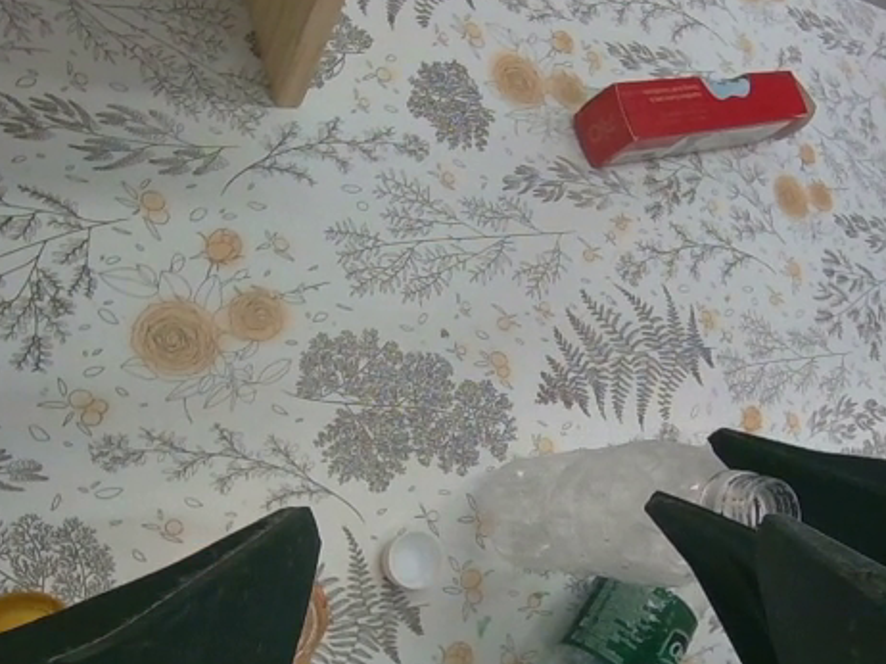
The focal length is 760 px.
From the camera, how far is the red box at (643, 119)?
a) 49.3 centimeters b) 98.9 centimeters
a

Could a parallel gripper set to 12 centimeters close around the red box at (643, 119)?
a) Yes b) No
a

